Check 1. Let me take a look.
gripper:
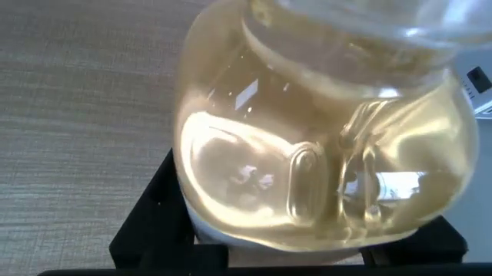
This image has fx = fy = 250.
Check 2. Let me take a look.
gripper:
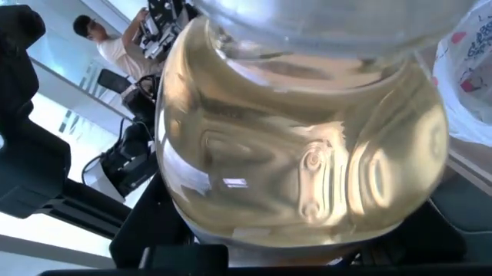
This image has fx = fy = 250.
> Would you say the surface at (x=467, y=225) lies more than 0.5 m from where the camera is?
Yes
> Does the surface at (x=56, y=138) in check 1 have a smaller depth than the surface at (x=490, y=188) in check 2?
Yes
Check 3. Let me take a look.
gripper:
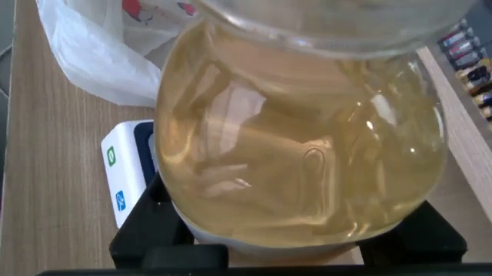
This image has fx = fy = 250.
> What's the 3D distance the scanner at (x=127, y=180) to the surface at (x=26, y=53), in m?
0.179
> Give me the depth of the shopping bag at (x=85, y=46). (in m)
0.228
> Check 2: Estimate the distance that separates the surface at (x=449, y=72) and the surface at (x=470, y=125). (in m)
0.120
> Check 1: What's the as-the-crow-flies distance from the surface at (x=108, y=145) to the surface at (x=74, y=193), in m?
0.036
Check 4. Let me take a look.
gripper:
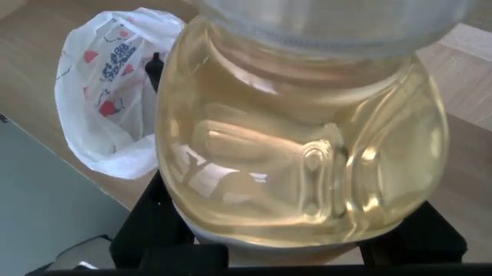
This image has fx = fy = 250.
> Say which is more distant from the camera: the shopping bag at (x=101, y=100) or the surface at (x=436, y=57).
shopping bag at (x=101, y=100)
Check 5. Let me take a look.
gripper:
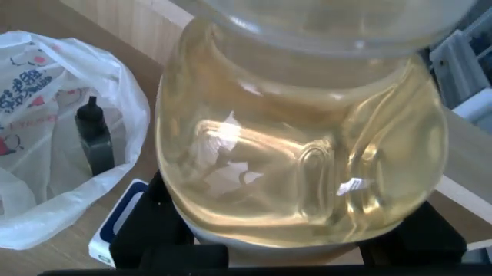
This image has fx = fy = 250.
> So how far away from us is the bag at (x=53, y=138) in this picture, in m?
0.425
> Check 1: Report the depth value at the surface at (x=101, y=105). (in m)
0.186
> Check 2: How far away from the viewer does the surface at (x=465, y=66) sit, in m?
0.511
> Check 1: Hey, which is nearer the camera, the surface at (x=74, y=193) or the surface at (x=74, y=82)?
surface at (x=74, y=193)
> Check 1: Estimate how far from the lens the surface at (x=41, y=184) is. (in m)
0.152
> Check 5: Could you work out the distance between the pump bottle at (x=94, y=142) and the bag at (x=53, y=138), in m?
0.132
